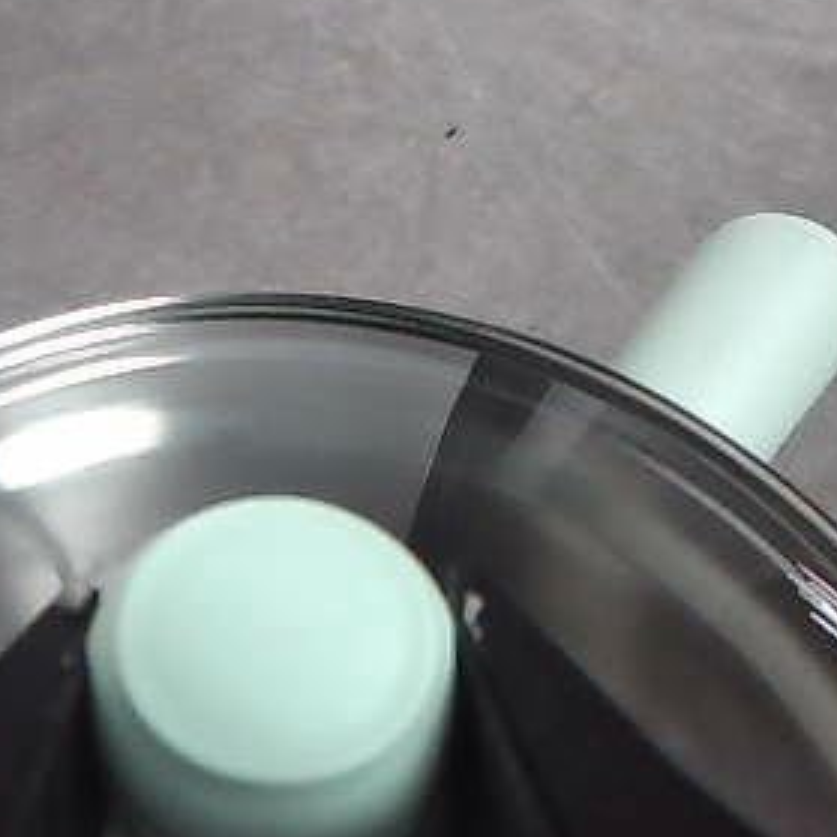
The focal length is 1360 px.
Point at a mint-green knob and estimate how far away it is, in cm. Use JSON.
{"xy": [274, 637], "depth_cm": 10.7}
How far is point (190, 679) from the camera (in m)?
0.104
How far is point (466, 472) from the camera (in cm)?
19.0
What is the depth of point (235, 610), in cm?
10.9
